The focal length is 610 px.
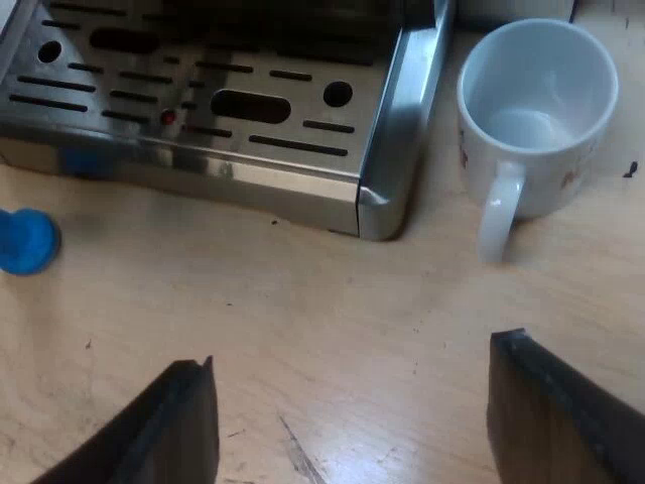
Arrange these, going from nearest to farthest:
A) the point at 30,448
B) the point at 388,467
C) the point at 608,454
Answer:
the point at 608,454 → the point at 388,467 → the point at 30,448

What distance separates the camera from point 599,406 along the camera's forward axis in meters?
0.085

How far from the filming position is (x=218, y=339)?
1.372 ft

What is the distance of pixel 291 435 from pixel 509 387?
0.991 feet

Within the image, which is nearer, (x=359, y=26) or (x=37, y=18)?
(x=359, y=26)

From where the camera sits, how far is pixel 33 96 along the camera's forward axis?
43.8 cm

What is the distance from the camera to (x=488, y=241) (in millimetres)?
335

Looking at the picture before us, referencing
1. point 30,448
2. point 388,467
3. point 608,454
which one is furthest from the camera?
point 30,448

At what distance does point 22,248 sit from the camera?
44.5 cm

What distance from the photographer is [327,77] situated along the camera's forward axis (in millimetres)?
396

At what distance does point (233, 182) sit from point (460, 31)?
20.3cm

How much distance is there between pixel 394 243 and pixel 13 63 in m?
0.306

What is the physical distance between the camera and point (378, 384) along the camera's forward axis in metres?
0.389

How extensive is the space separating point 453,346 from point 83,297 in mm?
264

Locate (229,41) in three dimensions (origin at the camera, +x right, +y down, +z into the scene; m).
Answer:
(-0.070, -0.143, 0.420)

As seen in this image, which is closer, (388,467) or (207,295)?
(388,467)

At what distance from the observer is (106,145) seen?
16.48 inches

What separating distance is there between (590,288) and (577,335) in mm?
30

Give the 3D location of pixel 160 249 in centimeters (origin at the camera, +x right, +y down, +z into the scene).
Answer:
(-12.4, -0.2, 44.7)

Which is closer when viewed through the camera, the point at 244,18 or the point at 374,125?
the point at 374,125

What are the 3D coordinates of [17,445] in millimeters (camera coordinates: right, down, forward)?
(-214, 131, 424)

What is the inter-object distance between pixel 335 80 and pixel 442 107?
0.088m

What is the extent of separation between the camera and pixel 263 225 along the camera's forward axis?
0.437 meters
